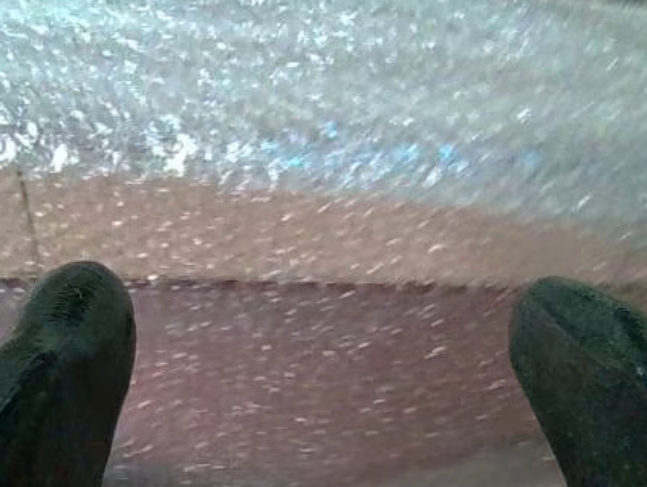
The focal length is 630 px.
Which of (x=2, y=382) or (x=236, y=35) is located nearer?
(x=2, y=382)

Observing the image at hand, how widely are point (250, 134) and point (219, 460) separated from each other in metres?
0.241

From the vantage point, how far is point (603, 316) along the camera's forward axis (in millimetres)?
86

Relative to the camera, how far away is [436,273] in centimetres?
27.5

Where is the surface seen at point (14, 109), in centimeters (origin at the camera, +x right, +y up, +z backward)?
(-10.9, 4.7, -21.6)

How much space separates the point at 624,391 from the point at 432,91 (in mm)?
204

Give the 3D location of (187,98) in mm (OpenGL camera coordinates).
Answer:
(-51, 54, -232)

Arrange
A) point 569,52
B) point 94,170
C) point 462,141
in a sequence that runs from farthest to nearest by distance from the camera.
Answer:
1. point 569,52
2. point 462,141
3. point 94,170

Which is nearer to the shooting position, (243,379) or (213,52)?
(213,52)

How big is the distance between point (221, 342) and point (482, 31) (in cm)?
19.0

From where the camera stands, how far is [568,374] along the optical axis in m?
0.087

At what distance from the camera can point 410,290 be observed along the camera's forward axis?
0.925 feet

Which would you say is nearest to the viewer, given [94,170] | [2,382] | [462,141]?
[2,382]

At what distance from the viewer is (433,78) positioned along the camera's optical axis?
26.6 centimetres

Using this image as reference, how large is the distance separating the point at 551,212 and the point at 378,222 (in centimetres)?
7.2

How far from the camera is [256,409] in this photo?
34.2 cm

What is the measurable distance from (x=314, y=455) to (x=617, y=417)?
0.331m

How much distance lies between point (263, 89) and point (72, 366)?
0.186m

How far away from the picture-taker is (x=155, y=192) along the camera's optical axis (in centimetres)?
22.9

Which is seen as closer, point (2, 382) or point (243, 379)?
point (2, 382)

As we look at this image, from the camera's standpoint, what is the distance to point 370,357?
315 millimetres

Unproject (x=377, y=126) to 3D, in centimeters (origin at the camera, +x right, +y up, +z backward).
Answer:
(2.0, 4.5, -24.4)

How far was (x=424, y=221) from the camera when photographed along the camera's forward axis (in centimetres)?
25.3
